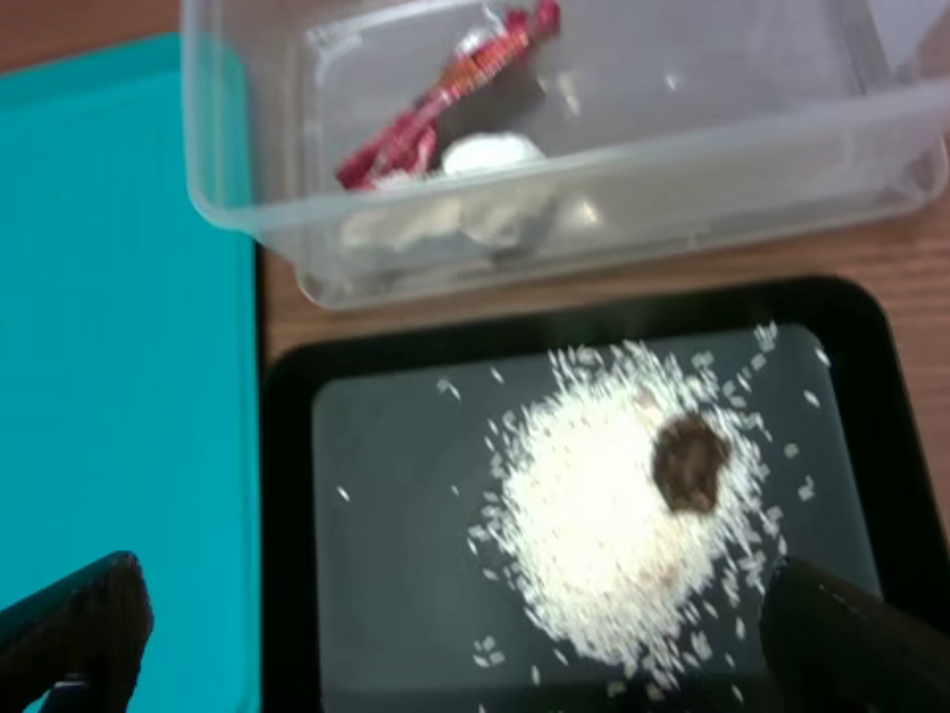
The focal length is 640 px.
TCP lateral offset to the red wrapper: Left: 1.0 inches
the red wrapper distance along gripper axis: 10.5 inches
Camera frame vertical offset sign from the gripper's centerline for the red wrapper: Up
